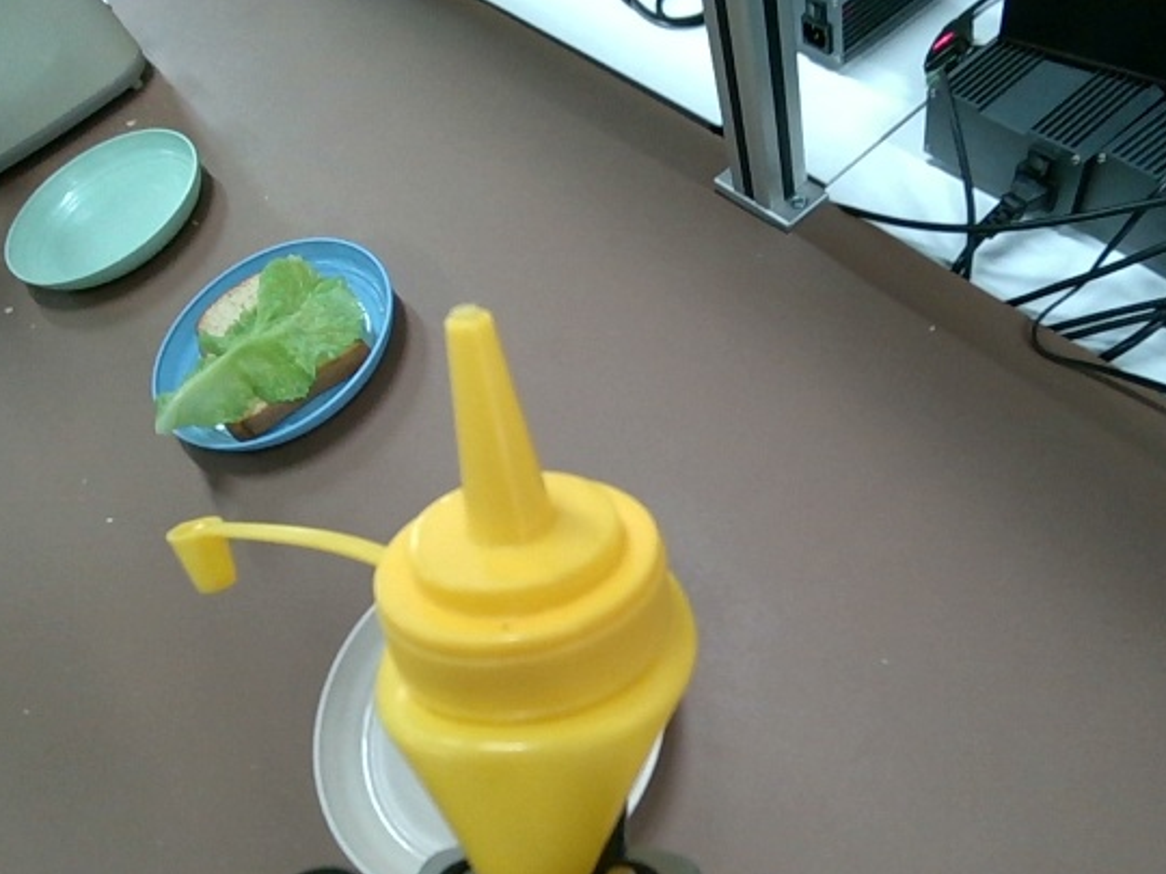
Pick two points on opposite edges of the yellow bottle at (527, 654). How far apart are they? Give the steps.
True size ≈ 4.1 cm
Edge pixels: (401, 749), (665, 553)
Apparent size = √((665 − 401)² + (749 − 553)²) = 329 px
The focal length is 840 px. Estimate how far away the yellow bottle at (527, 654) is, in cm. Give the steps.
Depth = focal length × true size / apparent size = 840 × 4.1 / 329 = 10.5 cm
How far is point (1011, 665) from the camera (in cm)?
41.4
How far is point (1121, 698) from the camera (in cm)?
39.6
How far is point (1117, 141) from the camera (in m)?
0.490
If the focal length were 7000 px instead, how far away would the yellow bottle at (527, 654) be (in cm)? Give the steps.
Depth = focal length × true size / apparent size = 7000 × 4.1 / 329 = 87.2 cm
